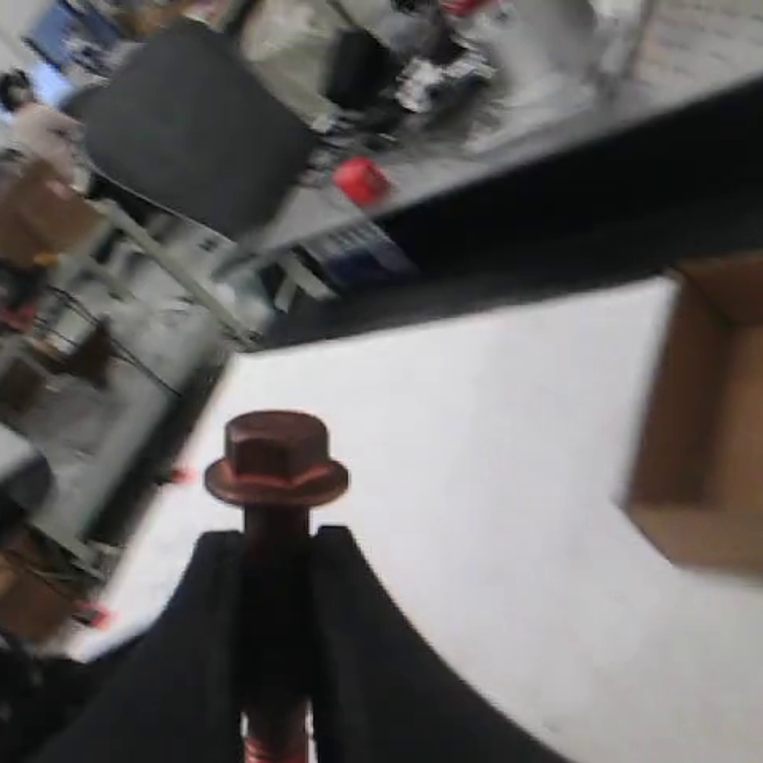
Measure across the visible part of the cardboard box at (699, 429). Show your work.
Real size: about 16.3 cm
Opposite edges: (699, 264), (699, 565)
Size in pixels = 565 - 264 = 301 px
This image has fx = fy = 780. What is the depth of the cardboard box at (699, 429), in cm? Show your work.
Depth = focal length * real size / size in pixels = 780 * 16.3 / 301 = 42.2 cm
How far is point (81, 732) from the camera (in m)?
0.071
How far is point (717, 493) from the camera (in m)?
0.398
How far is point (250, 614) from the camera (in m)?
0.103
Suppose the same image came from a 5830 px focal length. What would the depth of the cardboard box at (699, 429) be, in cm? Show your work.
Depth = focal length * real size / size in pixels = 5830 * 16.3 / 301 = 315.7 cm
